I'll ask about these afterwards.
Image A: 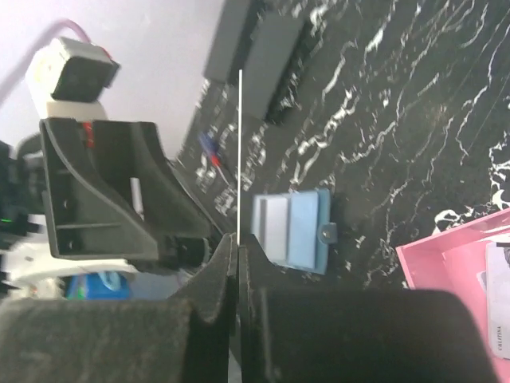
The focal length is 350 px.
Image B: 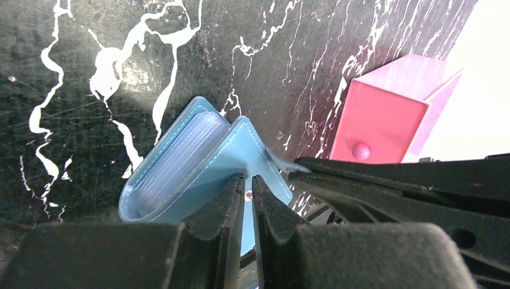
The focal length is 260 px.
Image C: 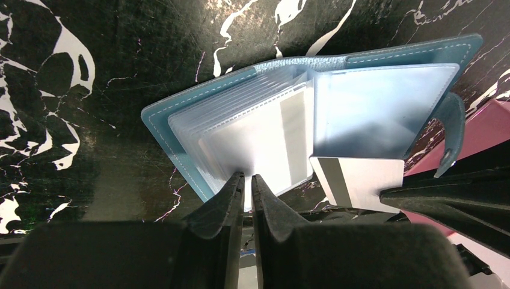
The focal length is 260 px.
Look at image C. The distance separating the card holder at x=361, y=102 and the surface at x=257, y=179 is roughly 6.7 centimeters.
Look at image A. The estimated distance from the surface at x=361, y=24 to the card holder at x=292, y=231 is 28.3 centimeters.
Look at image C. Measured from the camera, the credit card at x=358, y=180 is 18.2 centimeters away.
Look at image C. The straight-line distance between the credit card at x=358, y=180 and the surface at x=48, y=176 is 18.8 centimeters.
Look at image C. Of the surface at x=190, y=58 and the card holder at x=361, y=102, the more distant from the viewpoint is the card holder at x=361, y=102.
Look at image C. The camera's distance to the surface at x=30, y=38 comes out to 8.7 centimeters.
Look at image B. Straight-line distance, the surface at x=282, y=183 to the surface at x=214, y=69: 8.6 centimeters.
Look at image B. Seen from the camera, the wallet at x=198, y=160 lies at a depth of 12.7 centimeters.
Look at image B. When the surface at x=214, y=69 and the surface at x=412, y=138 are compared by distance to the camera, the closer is the surface at x=214, y=69.
